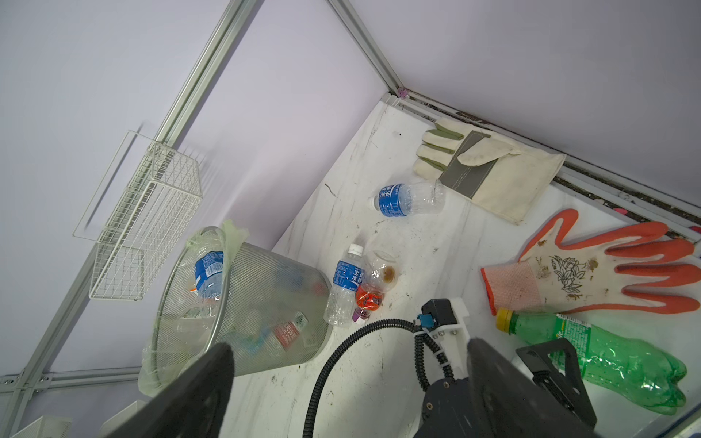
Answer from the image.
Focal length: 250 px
Need the left-right offset of the orange-trimmed glove wrt the fingertips. (in cm) Leave out the unit. Positive means right.
31.5
how far forward along the tool axis is the orange-trimmed glove relative to the finger tips
(in cm) Leave out the unit.
18.7
Operator check: the green bottle left or right of TCP?
right
How much approach distance remains between the fingertips and the green bottle in cm? Leave out the unit.
9.7
Tell me whether the hand should shift up or down, as the wrist camera sees it, to point at the green bottle.
down
